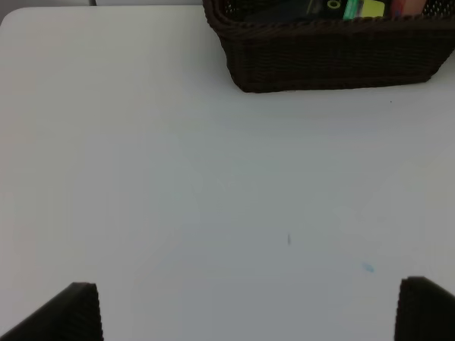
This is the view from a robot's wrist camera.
Do you know how far the fingertips are from the dark brown basket near (330, 55) in millimeters? No need to be exact. Answer in a sentence.
Distance from the claw tips to the dark brown basket near (330, 55) is estimated at 410 mm.

